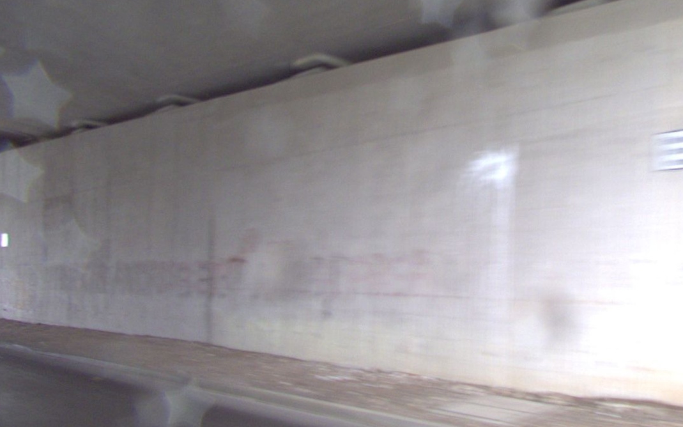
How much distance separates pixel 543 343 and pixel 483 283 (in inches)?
47.5

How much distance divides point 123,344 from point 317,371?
6.96 m

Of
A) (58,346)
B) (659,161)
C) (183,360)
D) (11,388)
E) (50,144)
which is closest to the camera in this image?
(659,161)

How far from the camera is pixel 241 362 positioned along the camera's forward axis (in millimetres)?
11624

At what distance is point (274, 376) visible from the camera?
974 centimetres

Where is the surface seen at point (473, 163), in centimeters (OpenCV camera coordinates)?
(185, -67, 880)

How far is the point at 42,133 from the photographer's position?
23126mm

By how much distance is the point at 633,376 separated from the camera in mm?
6700

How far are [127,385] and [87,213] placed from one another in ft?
34.4

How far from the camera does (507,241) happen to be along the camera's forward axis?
8221 mm

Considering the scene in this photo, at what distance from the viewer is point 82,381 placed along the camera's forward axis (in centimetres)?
1043

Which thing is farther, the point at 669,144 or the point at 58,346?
the point at 58,346

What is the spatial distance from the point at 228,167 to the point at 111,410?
7886mm

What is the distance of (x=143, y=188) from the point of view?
660 inches

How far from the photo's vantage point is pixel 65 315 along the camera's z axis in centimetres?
2019

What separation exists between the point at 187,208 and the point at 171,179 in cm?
110

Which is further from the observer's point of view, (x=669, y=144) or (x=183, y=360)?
(x=183, y=360)

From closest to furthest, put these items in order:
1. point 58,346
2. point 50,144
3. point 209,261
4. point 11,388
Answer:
point 11,388 < point 209,261 < point 58,346 < point 50,144

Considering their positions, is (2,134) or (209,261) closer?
(209,261)

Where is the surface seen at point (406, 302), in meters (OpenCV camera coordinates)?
(1.00, 1.30, 9.53)

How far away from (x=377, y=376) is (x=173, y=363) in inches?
161

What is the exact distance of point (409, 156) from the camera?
9.77 metres

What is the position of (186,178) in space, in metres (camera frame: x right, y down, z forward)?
(-3.38, -0.74, 15.07)
